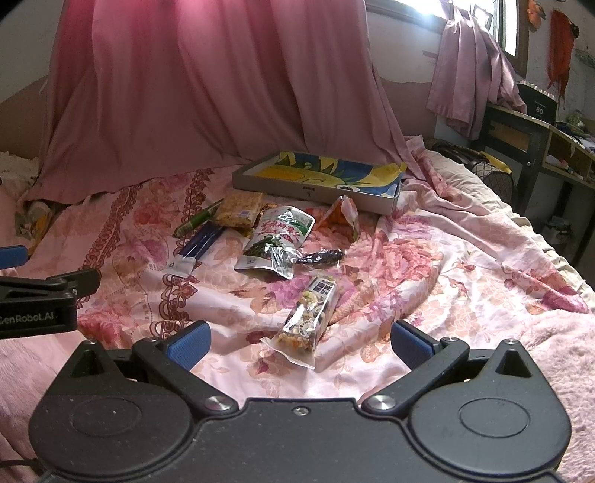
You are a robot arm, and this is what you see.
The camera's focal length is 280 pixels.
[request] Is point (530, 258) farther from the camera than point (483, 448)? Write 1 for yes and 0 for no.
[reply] 1
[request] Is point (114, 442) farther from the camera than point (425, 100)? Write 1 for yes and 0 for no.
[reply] 0
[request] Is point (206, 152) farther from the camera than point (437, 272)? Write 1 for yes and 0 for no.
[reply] 1
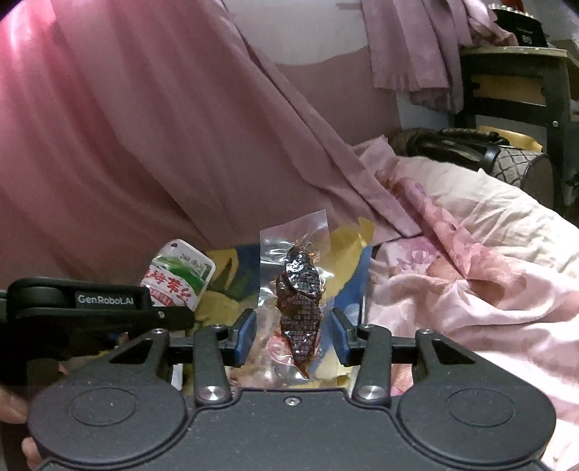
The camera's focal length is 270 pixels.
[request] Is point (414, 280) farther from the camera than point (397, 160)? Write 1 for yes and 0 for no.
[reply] 0
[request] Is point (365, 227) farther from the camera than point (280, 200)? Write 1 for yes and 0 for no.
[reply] 0
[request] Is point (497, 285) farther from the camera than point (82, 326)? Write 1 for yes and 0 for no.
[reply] 1
